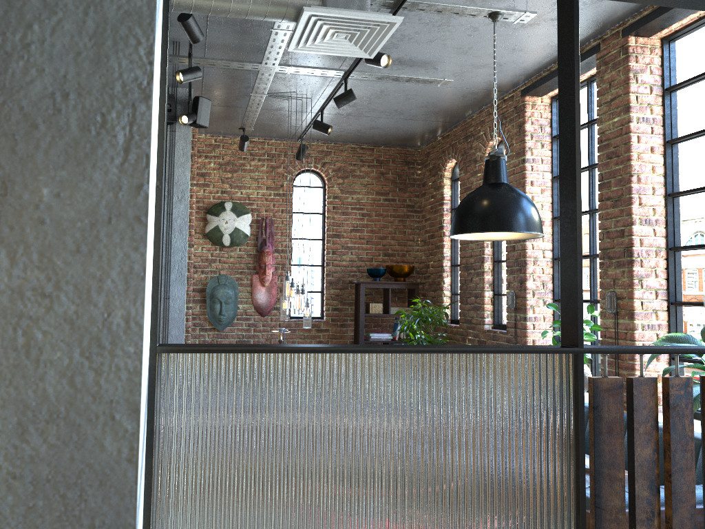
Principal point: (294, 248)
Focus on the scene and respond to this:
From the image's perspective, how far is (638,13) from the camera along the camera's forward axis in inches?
150

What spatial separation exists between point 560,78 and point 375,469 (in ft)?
2.54

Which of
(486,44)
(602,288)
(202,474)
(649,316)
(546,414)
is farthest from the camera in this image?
(486,44)

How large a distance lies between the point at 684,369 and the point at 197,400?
12.5ft

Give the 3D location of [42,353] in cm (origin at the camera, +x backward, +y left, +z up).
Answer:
(-77, 32, -13)

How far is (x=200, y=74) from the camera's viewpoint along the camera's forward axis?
4.17m

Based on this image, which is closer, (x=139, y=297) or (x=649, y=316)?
(x=139, y=297)

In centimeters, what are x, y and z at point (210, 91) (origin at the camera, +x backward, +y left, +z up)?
(-549, 77, 142)

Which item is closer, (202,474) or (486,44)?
(202,474)

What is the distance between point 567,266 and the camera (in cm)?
108

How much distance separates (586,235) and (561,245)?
3991mm

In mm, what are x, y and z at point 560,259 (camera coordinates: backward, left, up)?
(-1104, -484, -19)

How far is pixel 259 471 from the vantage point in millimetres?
950

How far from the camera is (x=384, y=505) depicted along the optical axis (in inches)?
38.6

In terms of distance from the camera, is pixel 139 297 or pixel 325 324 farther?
pixel 325 324

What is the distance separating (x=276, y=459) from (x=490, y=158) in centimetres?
292

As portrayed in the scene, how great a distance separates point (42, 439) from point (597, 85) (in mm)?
4385

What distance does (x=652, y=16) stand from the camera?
12.1 feet

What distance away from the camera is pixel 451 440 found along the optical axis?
3.30 feet

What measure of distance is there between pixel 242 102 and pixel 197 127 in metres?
0.62

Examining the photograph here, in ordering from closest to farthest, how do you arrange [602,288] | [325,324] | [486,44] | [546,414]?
[546,414] → [602,288] → [486,44] → [325,324]

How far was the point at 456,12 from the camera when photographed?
3.58m

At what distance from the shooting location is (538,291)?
4.99 m
